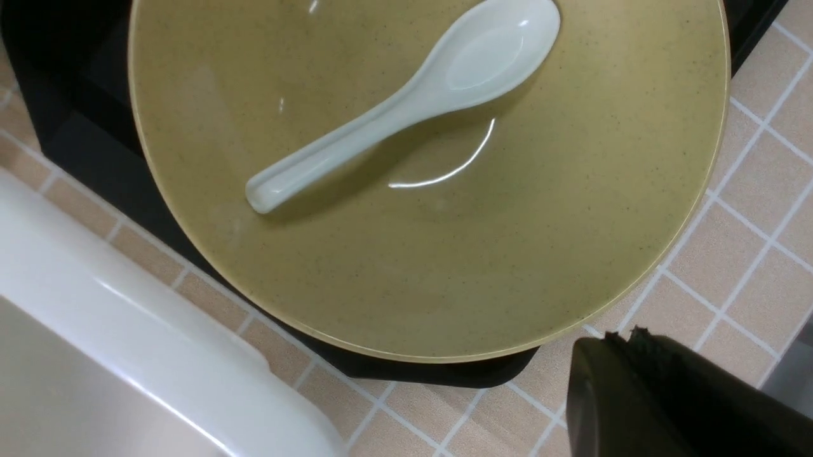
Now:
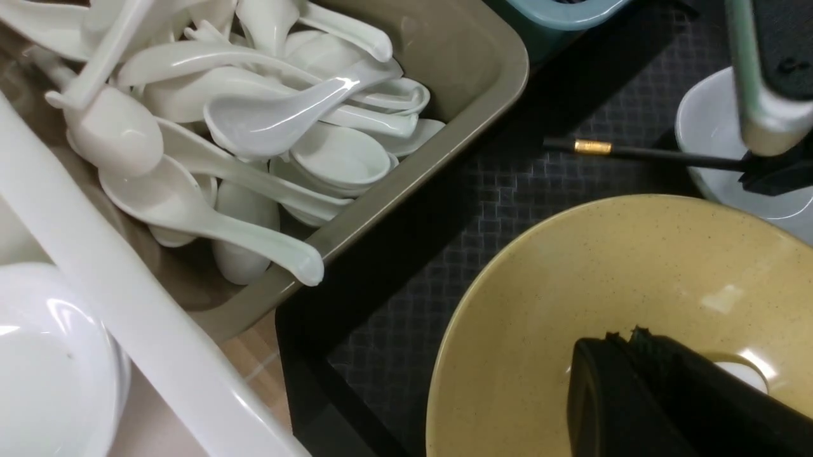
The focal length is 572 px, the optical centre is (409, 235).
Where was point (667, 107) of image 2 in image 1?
out of view
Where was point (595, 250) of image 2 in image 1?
out of view
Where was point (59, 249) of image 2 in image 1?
out of view
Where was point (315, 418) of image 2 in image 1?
[55, 133]
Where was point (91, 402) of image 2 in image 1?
out of view
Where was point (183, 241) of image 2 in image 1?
out of view
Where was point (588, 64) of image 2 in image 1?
out of view
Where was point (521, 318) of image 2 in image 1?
out of view
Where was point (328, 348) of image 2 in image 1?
[78, 65]
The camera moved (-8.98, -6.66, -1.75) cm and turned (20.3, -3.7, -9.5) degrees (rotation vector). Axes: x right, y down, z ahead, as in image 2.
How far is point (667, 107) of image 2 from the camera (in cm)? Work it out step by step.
Match in image 1: out of view, so can't triangulate
Depth ≈ 39.3 cm
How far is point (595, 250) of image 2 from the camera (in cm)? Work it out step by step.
Match in image 1: out of view, so can't triangulate
Depth ≈ 28.8 cm
